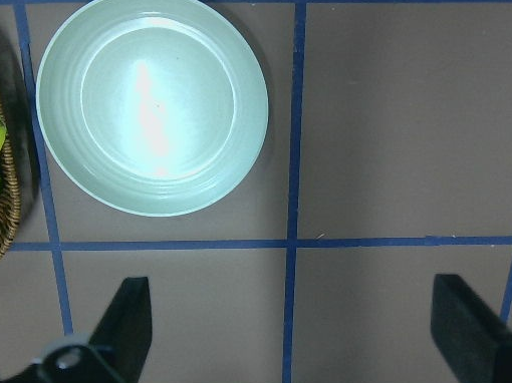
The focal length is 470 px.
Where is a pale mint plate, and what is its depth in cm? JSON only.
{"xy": [152, 100], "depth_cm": 41.8}
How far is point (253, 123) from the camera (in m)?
0.42
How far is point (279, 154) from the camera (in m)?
0.45
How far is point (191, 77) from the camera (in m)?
0.41
